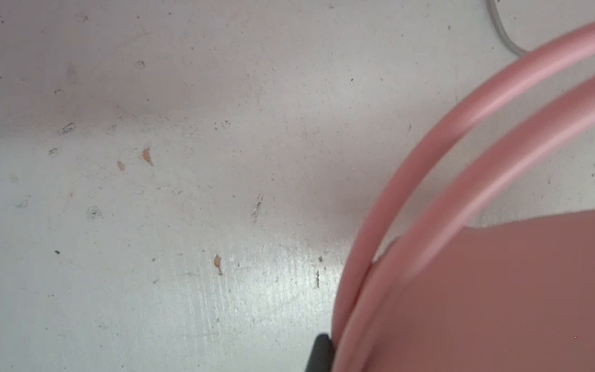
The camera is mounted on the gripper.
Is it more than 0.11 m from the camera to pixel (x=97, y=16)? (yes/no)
yes
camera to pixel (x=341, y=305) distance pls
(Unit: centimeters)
It's roughly 8 cm from the lens.
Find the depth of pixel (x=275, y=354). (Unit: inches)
Roughly 9 in.
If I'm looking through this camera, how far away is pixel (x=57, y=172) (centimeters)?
Estimated at 18 cm.
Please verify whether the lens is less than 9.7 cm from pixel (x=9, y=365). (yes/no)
no
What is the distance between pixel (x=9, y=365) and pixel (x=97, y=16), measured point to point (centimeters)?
~16 cm
